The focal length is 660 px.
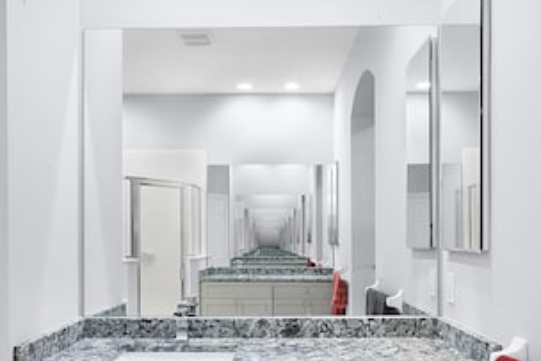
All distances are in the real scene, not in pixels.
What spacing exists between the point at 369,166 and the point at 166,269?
0.89m

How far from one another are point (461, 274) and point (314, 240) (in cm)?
61

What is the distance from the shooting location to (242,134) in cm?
268

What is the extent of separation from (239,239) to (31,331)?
34.7 inches

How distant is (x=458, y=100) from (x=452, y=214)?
1.24ft

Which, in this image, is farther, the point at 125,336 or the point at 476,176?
the point at 125,336

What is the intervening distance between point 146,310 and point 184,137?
691 millimetres

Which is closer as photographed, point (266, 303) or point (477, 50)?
point (477, 50)

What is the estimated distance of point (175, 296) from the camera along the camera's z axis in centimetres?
249

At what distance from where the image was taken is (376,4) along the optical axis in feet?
8.36

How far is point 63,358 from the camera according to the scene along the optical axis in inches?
81.9

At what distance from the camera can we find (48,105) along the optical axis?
2220mm

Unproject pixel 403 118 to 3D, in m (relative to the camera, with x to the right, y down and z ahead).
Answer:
(0.49, -0.23, 2.50)

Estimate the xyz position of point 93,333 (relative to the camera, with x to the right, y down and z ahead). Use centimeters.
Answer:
(-67, 58, 242)

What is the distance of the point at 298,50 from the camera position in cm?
261

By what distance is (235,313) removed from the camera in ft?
8.18

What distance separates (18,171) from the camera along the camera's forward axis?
199 centimetres

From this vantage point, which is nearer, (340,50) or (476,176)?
(476,176)

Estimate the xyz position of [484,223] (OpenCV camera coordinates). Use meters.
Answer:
(0.64, 0.13, 1.98)

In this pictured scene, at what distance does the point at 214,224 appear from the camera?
2.59 m

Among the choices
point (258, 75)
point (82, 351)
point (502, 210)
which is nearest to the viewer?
point (502, 210)

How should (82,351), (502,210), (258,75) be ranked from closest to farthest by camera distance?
(502,210) → (82,351) → (258,75)

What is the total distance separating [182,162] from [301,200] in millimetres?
500
